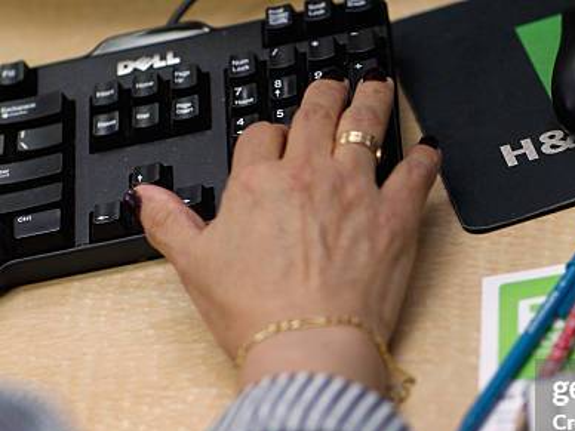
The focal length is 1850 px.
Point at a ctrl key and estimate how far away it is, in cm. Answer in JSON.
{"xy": [37, 233], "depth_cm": 88.8}
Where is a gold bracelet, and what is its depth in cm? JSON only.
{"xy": [335, 322], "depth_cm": 80.6}
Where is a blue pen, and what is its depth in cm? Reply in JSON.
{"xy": [537, 332], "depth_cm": 80.6}
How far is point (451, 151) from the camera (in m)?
0.913
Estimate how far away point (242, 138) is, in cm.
89.4
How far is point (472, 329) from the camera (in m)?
0.829
